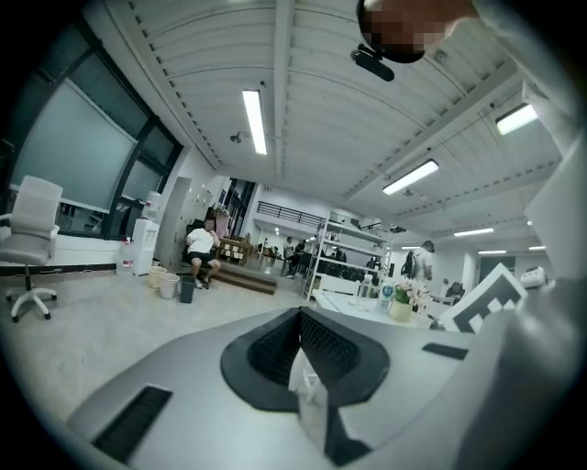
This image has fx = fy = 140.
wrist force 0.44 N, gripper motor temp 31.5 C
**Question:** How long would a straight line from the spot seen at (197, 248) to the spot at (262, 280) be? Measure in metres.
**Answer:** ~1.64 metres

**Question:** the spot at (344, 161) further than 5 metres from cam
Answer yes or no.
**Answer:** no

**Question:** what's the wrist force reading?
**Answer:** 0.44 N

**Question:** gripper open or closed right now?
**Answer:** Looks closed, tips together

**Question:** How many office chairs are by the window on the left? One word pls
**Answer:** One

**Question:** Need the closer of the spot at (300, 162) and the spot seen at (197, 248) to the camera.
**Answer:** the spot seen at (197, 248)

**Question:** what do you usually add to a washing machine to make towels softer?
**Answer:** Fabric softener

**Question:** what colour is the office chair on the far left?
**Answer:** The office chair is white or light grey.

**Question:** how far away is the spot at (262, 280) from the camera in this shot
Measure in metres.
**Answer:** ~3.16 metres

